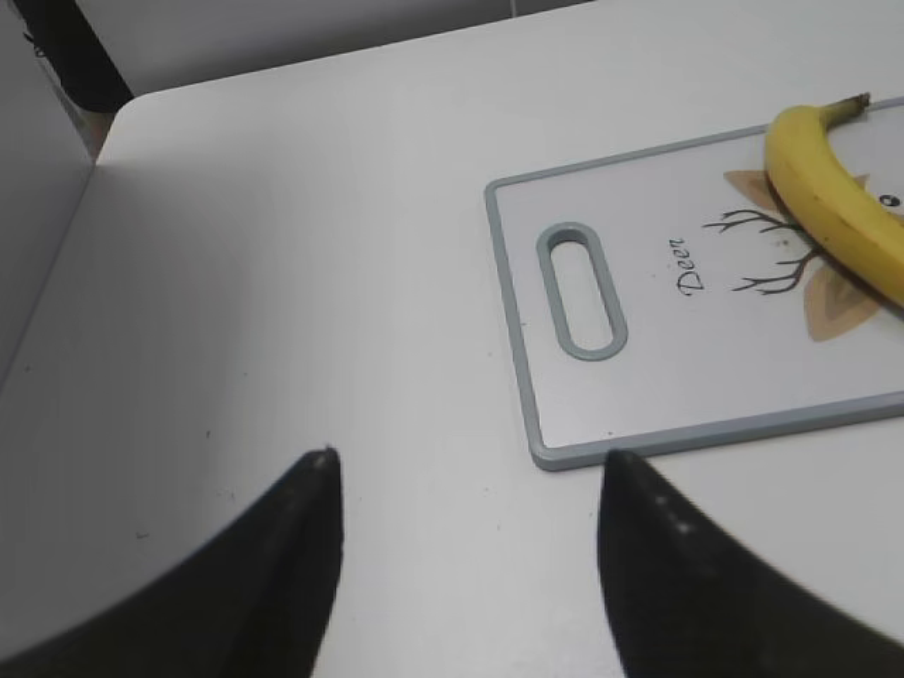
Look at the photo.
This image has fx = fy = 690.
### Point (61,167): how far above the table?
0.034 metres

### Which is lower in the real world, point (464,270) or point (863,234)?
point (464,270)

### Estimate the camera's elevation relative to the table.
0.331 metres

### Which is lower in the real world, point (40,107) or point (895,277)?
point (895,277)

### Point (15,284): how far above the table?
0.026 metres

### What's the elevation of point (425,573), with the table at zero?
0.000 metres

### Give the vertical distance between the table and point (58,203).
0.022 metres

